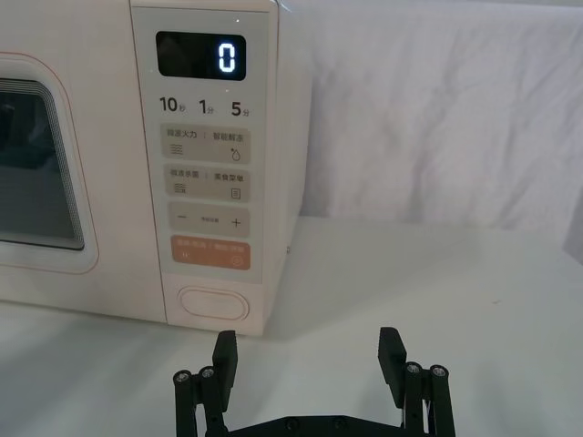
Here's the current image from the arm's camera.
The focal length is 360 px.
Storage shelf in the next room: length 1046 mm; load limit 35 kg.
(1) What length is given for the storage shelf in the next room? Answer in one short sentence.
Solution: The storage shelf is 1046 mm long.
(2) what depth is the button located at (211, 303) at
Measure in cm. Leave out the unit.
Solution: 28.0
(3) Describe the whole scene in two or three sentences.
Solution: A light-coloured microwave stands on the left of a white surface, with its control panel and part of its door in view. The rest of the surface is mostly empty, with a pale backdrop behind it. Two gripper fingers reach in from the bottom of the photo.
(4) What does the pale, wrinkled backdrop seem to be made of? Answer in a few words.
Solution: Thin fabric
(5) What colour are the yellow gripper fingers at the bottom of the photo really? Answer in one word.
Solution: Black
